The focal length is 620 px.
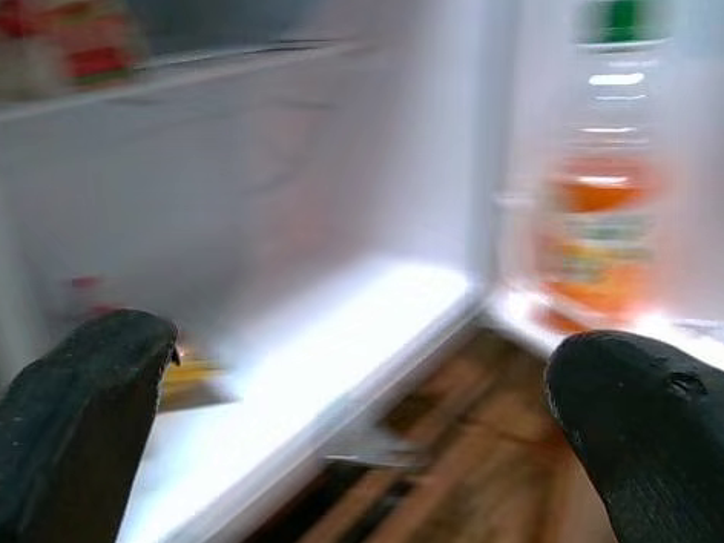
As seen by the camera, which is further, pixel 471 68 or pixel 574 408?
pixel 471 68

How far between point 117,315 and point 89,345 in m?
0.013

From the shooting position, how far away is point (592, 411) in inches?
3.66

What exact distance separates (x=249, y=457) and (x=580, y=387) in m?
0.271

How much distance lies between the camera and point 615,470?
87 mm

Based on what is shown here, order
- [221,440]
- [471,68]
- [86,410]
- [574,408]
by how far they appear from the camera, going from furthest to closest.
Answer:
1. [471,68]
2. [221,440]
3. [574,408]
4. [86,410]

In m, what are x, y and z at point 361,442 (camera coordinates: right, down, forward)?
(-0.001, 0.107, 0.383)

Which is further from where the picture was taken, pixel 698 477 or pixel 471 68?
pixel 471 68

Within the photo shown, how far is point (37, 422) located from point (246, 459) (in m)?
0.288

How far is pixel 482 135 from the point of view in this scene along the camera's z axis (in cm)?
43.8

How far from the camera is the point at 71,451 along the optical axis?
2.46 inches

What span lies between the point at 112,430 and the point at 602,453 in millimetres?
68

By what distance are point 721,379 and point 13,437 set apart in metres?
0.080

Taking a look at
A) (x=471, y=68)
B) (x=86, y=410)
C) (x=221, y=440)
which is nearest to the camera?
(x=86, y=410)

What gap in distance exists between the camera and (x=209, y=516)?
301mm

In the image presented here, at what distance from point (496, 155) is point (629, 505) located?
14.72 inches

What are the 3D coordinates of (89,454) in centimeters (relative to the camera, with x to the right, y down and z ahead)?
(-3.1, 2.1, 6.7)

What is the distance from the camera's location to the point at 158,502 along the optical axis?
0.303 metres

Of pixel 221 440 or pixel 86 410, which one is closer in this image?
pixel 86 410

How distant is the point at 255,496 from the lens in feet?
1.047

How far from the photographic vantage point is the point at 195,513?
301mm

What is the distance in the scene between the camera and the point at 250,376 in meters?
0.400

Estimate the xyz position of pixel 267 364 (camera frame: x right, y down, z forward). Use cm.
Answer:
(-6.4, 6.3, 41.3)
